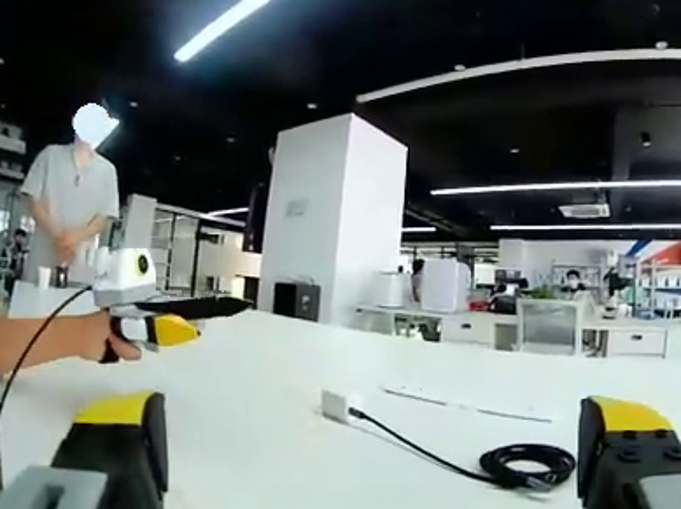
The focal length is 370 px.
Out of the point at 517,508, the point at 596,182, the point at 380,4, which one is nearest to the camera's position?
the point at 517,508

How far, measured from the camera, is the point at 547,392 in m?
0.58

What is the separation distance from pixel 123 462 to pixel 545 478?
1.115 feet

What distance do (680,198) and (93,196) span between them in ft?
23.48

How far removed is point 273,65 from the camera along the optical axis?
3.05m

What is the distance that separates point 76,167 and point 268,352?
1.44m

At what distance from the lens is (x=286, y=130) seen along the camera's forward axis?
12.940ft

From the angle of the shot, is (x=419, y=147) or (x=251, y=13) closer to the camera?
(x=251, y=13)

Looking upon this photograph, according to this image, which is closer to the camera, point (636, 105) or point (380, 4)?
point (380, 4)

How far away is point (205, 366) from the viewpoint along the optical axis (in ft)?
2.15

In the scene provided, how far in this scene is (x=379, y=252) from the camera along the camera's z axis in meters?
3.69

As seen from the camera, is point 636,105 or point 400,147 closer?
point 636,105

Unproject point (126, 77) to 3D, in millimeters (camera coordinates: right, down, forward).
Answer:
(-2300, -1818, 3104)

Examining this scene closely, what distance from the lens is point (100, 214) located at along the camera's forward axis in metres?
1.56

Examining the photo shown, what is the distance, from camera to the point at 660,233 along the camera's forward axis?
4672mm

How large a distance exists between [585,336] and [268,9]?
328.7 centimetres

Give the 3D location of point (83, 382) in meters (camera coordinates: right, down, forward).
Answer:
(-0.374, 0.184, 0.414)

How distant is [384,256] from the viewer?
12.287 feet

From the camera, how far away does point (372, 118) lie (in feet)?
12.51

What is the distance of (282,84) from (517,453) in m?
3.62

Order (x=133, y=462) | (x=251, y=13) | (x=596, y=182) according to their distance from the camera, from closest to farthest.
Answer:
(x=133, y=462) → (x=251, y=13) → (x=596, y=182)

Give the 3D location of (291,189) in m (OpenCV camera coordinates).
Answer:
(-0.503, -0.656, 3.716)

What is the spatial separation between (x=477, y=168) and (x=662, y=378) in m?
4.53
